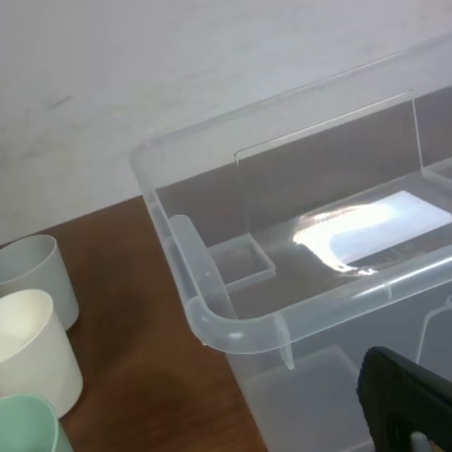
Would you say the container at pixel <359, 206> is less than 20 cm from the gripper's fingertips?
No.
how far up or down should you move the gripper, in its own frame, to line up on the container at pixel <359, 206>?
Down: 9.7 cm.
